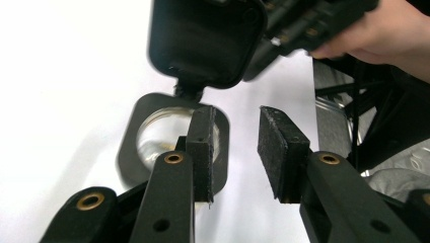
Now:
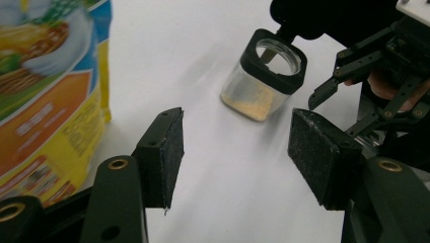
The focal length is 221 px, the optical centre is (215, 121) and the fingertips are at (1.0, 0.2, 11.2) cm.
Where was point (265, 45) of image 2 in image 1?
[160, 117]
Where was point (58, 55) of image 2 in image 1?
out of view
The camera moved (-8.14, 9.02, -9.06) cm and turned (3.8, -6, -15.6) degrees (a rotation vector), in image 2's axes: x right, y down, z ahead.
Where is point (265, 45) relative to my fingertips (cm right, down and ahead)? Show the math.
Same point in image 1: (160, 117)
Lens distortion: small
Without the rotation = (160, 117) rotated by (-3.8, 6, 15.6) degrees = (185, 120)
Shift in x = 185 − 265 = -80 px
Pixels from centre = 185 − 215 = -30 px
Depth = (focal length × move right − pixels from centre × move ahead) ÷ shift = (221 × (-8.14) − (-30) × (-9.06)) ÷ (-80) = (-1798.94 − 271.8) ÷ (-80) = -2070.74 ÷ (-80) = 25.9 cm
Right of the camera = (x − centre x) × depth ÷ focal length = (265 − 215) × 25.9 ÷ 221 = 5.9 cm
Down from the camera = (y − centre y) × depth ÷ focal length = (45 − 121) × 25.9 ÷ 221 = -8.9 cm
Offset = (right, down, depth) − fingertips = (5.9, -8.9, 25.9) − (1.0, 0.2, 11.2) = (4.9, -9.1, 14.7) cm
Is that point where the fingertips would close? no
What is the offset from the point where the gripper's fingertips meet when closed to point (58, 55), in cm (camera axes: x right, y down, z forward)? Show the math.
Same point in image 1: out of view, so can't triangulate
Depth ≈ 10.1 cm
Right of the camera ≈ -7.3 cm
Down from the camera ≈ -3.1 cm
Offset = (right, down, depth) − fingertips = (-7.3, -3.1, 10.1) − (1.0, 0.2, 11.2) = (-8.3, -3.3, -1.1) cm
Is that point where the fingertips would close? no
